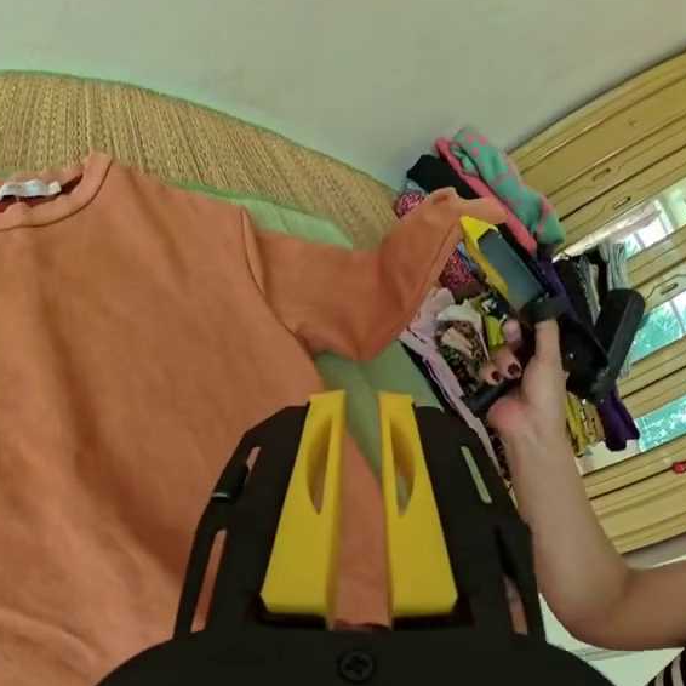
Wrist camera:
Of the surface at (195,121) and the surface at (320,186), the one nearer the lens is the surface at (195,121).
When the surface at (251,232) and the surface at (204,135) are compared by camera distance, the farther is the surface at (204,135).
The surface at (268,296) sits 22.4 inches from the camera.
